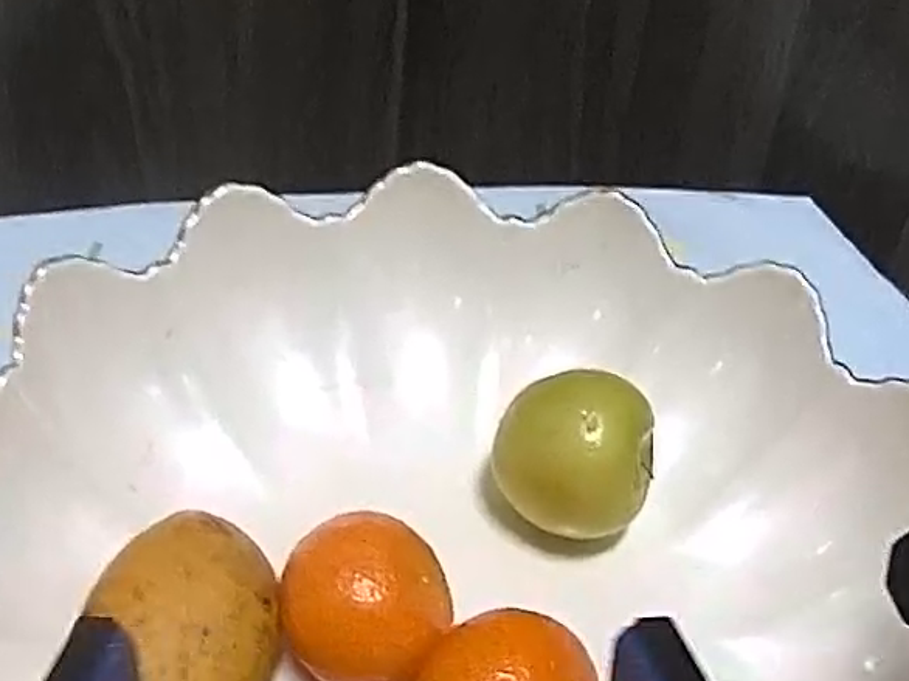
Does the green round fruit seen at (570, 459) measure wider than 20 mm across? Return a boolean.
True
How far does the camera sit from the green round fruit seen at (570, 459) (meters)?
0.253 m.
